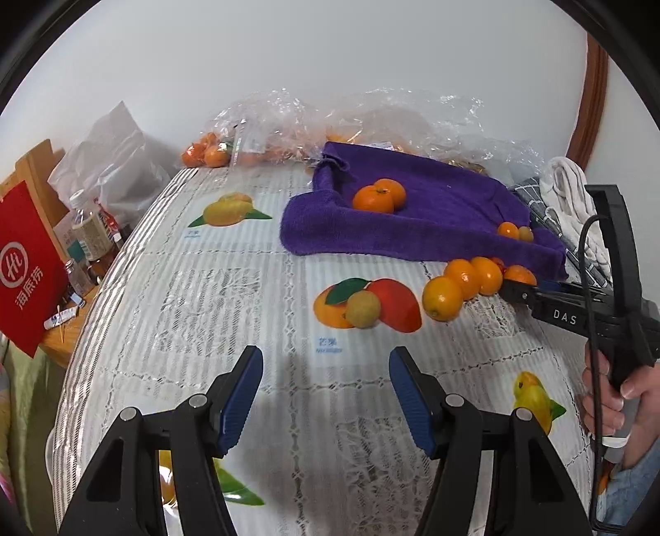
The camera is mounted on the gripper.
Q: Given point (209, 245) and the printed tablecloth @ (231, 289), return the one farther from the camera.
A. point (209, 245)
B. the printed tablecloth @ (231, 289)
A: A. point (209, 245)
Q: When you look at this picture and think about how far things are from the camera, which would you say is nearer, point (365, 252) or point (409, 131)?
A. point (365, 252)
B. point (409, 131)
A: A. point (365, 252)
Q: As seen in the photo, which lies farther from the camera: point (343, 420) or point (482, 245)?
A. point (343, 420)
B. point (482, 245)
A: B. point (482, 245)
Q: How far into the scene is point (309, 135), counting from the camera?
A. 48.5 centimetres
B. 72.7 centimetres
C. 21.6 centimetres
D. 32.3 centimetres
A: D. 32.3 centimetres
Q: Any idea how far the printed tablecloth @ (231, 289) is from point (482, 245)?
A. 48.5 centimetres
B. 23.8 centimetres
A: B. 23.8 centimetres
Q: How far is point (321, 302) from me, looking through this camera?
A. 8.8 centimetres
B. 82.1 centimetres
C. 38.9 centimetres
D. 18.5 centimetres
A: D. 18.5 centimetres
Q: Find the real distance, not the image one, between point (343, 420) and point (209, 245).
A. 9.4 centimetres
B. 18.2 centimetres
A: B. 18.2 centimetres
